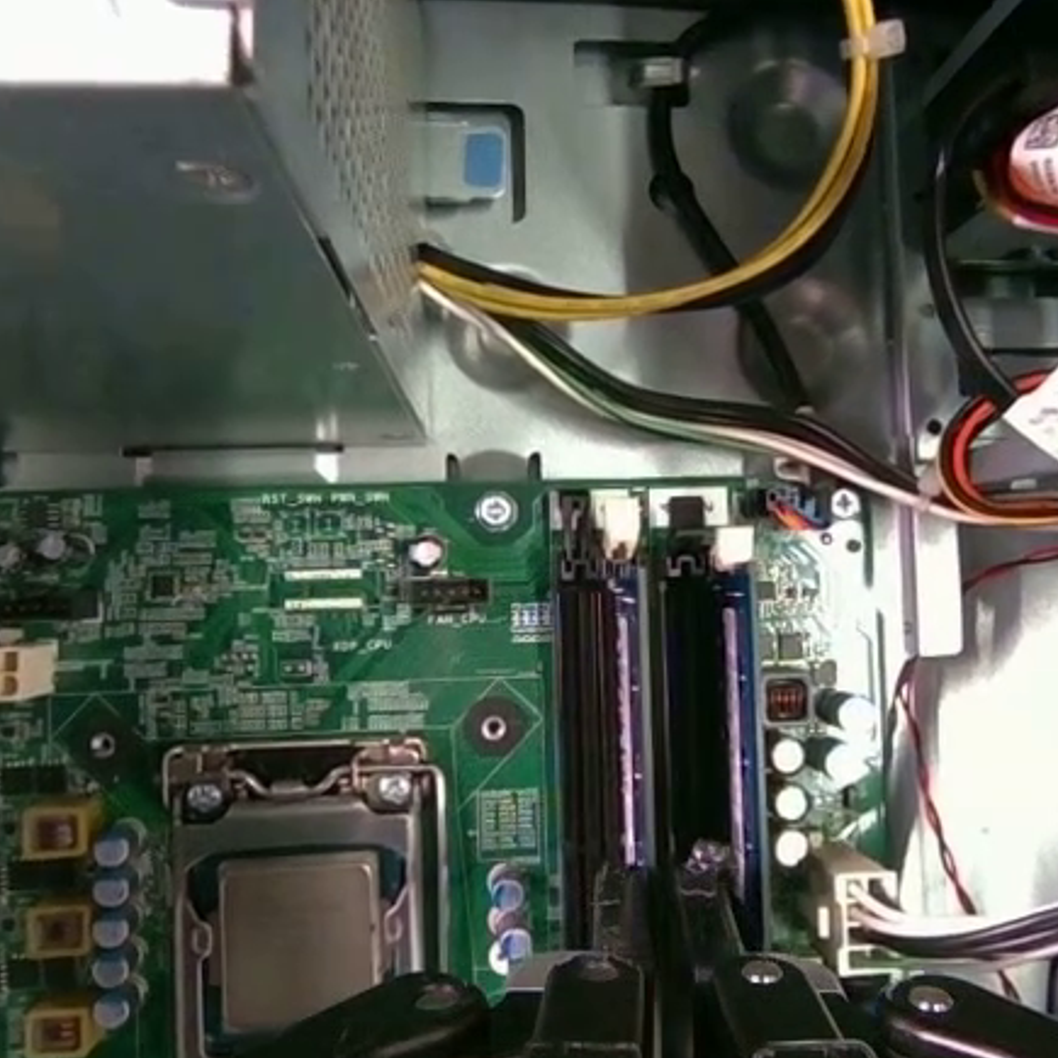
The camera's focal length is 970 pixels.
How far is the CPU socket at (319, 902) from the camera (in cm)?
18.0
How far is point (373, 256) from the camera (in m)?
0.114
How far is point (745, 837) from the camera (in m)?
0.179
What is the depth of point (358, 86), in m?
0.105
